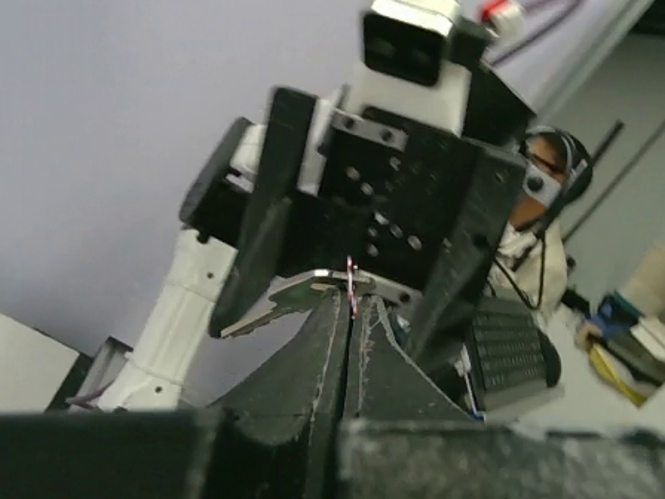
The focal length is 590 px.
1. Where along the depth axis is point <499, 235>, counting from the camera?
25.3 centimetres
2. Where along the depth axis is point <552, 446>, counting from the camera?
3.2 centimetres
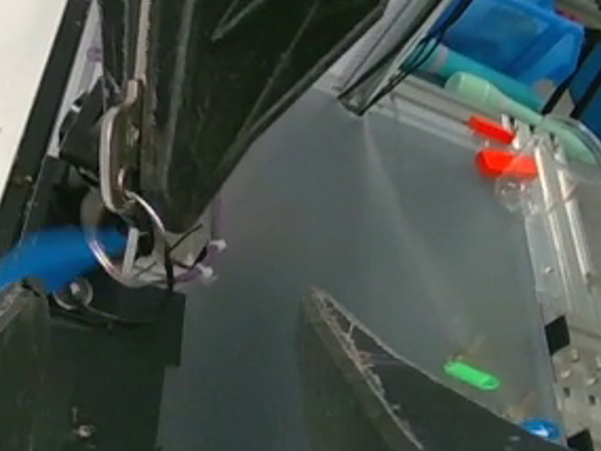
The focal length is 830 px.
3. Where along the depth axis is point <521, 144>, counting from the camera?
100.9 centimetres
4. Where along the depth axis is point <483, 201>, counting from the camera?
91.9 centimetres
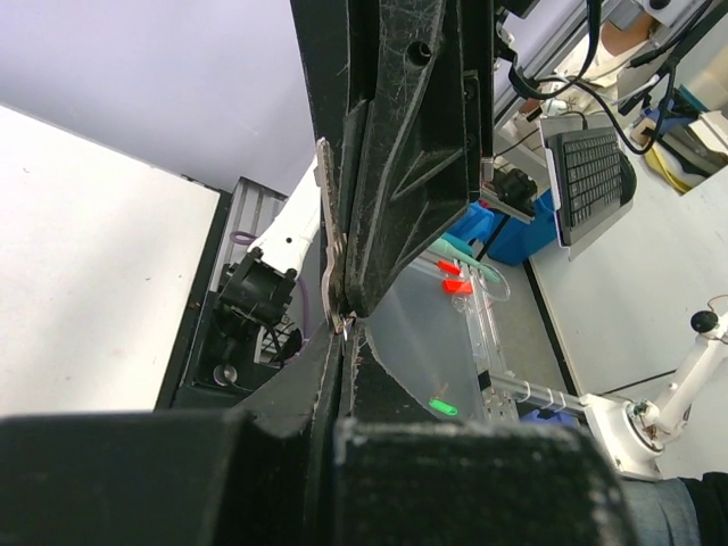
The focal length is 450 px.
5. Where along the depth axis is point <440, 192>, counting from the camera?
17.6 centimetres
6. Where along the depth axis is point <485, 518>, counting from the camera?
2.9 centimetres
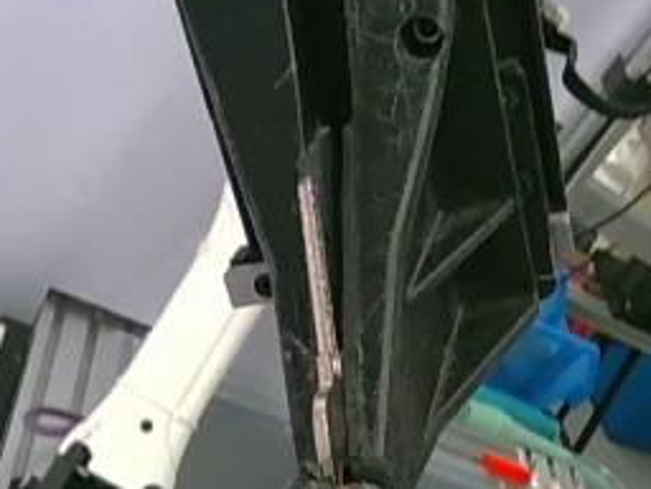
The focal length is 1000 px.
7. Where along the depth axis is point <342, 311>, counting from the camera?
16.0 centimetres
8. Where along the depth axis is point <535, 294>, counting from the camera?
20.9 centimetres
